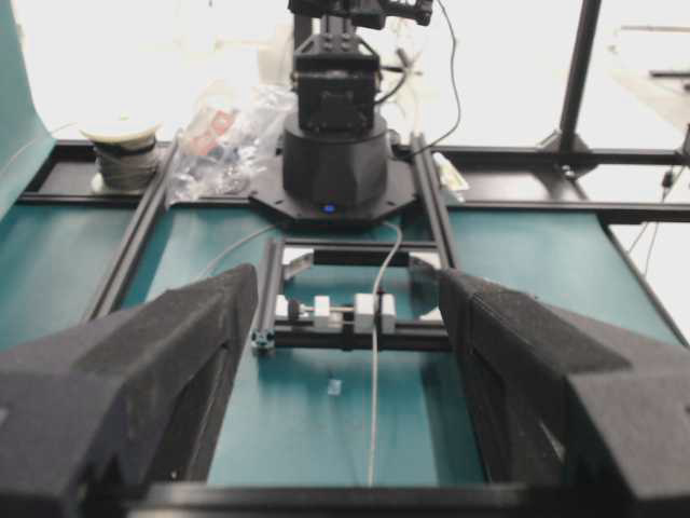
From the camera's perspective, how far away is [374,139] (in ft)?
2.46

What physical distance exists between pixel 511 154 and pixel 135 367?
0.91 m

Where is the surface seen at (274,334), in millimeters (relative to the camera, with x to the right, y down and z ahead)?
(-48, 65, 558)

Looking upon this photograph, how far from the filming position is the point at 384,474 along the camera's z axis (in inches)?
18.85

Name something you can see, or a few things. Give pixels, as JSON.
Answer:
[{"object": "wire", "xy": [373, 409]}]

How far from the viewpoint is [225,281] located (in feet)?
0.51

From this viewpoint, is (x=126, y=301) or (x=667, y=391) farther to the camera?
(x=126, y=301)

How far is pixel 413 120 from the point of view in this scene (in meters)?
1.05

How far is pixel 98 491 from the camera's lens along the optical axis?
9.0 cm

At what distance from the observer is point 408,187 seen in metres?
0.82

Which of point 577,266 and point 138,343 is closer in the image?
point 138,343

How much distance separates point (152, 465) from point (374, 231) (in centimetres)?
66.0

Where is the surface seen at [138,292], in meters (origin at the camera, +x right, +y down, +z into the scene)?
(-0.188, 0.037, 0.659)

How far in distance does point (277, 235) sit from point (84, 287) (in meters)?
0.21

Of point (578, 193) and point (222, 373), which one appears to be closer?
point (222, 373)

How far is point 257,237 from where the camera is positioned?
0.75 metres

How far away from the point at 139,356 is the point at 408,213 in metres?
0.72

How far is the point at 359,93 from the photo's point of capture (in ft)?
2.39
